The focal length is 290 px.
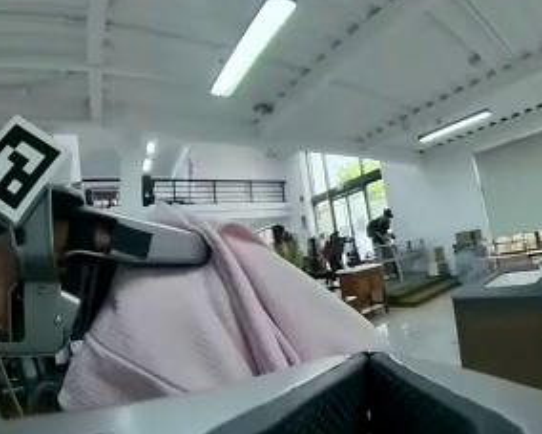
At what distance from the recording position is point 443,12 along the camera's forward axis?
181.8cm

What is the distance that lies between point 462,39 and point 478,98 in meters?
1.056

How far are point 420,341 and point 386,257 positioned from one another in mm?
2342

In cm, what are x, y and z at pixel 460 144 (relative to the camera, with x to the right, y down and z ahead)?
(309.8, -127.2, 403.1)

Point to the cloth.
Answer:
(193, 304)

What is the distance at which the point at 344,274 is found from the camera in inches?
156.34

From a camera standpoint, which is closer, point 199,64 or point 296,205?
point 199,64

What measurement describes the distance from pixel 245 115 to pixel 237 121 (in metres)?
0.162

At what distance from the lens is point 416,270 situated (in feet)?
15.228

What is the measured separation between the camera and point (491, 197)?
11.977ft

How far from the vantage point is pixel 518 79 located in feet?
7.501

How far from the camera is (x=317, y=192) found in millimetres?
5370

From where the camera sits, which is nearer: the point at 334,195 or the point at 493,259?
the point at 493,259

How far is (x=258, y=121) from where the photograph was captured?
3787mm

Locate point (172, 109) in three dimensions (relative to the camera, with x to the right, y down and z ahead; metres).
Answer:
(-1.167, -1.196, 3.359)

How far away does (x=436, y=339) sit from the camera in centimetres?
242.8

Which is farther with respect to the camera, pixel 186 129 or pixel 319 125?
pixel 319 125

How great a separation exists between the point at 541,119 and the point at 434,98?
182.0 centimetres
